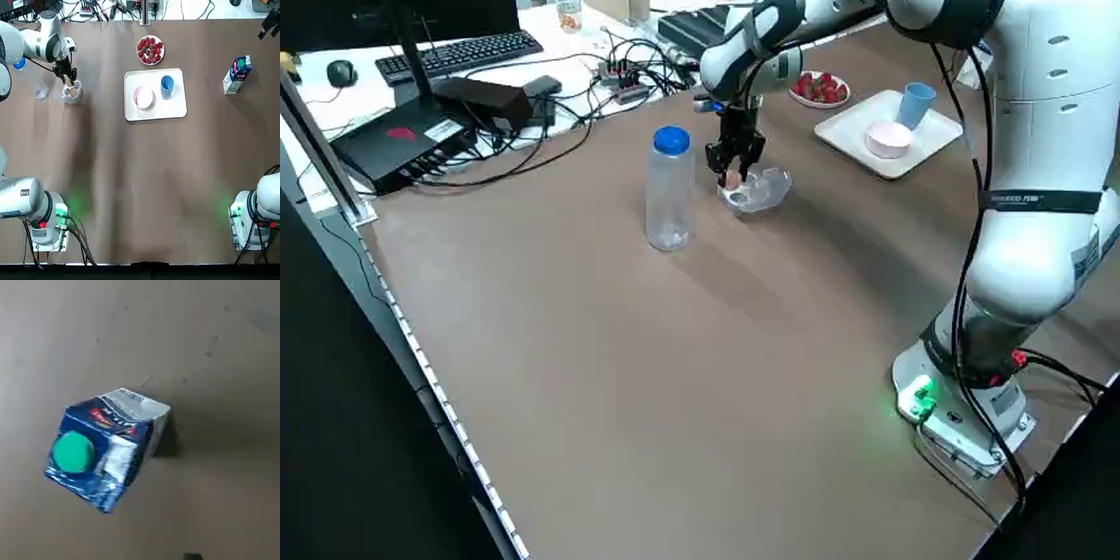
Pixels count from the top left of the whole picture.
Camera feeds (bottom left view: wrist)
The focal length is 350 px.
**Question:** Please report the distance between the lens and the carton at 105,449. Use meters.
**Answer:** It's roughly 0.278 meters from the lens.

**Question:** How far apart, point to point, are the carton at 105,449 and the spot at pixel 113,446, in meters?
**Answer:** Estimated: 0.010 meters.

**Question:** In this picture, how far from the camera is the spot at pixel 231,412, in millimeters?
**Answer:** Its depth is about 440 millimeters.

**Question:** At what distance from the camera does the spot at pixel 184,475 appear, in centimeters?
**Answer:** It's about 46.0 centimeters away.

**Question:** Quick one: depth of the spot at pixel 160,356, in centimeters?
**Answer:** Approximately 44.8 centimeters.

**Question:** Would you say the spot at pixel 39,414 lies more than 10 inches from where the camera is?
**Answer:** yep

